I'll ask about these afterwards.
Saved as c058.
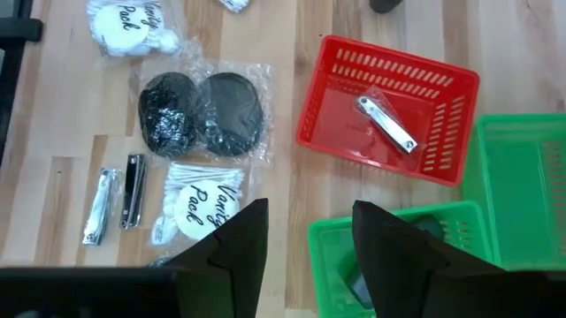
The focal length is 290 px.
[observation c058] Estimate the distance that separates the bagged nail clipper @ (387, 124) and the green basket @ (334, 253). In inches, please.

5.8 inches

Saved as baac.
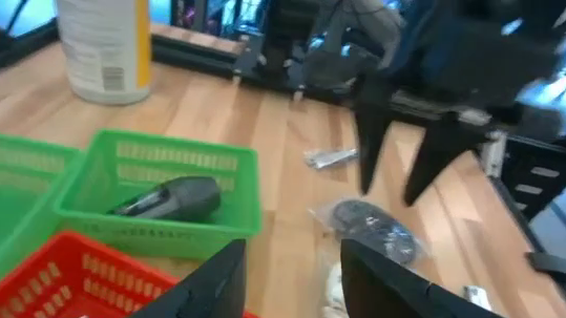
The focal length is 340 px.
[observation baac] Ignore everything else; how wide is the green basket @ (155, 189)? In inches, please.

6.1 inches

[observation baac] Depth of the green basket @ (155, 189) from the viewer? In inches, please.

11.9 inches

